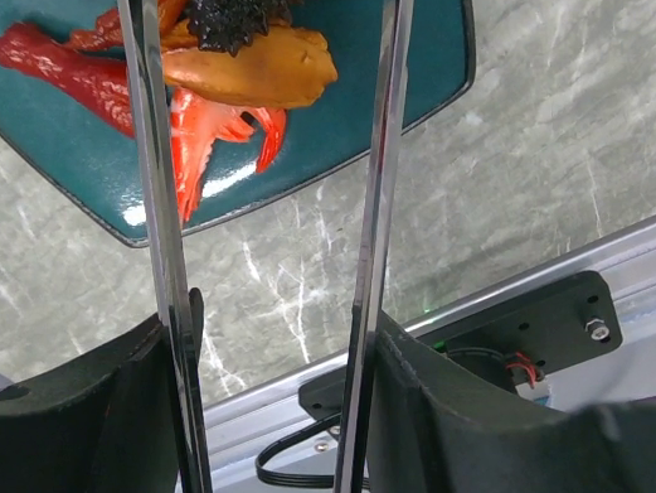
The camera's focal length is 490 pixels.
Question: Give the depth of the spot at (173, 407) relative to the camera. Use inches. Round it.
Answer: 4 in from the camera.

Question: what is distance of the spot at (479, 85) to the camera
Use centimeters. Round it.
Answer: I'd estimate 22 cm.

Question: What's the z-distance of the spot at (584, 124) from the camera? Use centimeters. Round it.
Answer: The depth is 23 cm.

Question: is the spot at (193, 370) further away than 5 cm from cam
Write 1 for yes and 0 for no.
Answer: 1

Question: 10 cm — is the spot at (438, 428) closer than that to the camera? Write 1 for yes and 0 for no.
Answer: 1

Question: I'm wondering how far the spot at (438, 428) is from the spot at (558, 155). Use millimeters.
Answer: The distance is about 213 mm.

